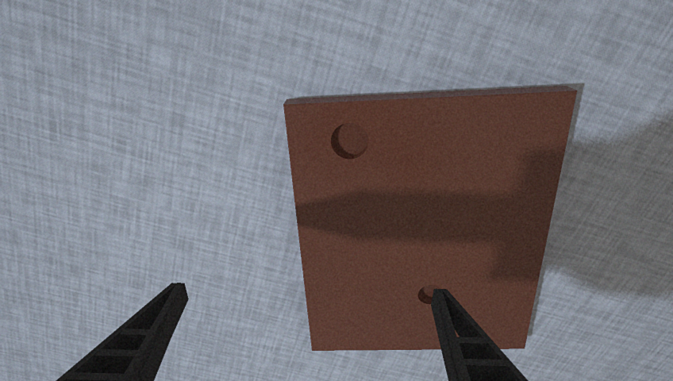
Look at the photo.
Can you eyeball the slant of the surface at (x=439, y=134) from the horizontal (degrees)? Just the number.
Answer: 0
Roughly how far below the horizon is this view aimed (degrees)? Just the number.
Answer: 64
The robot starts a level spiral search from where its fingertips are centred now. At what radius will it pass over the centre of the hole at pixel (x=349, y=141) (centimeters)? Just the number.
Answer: 4
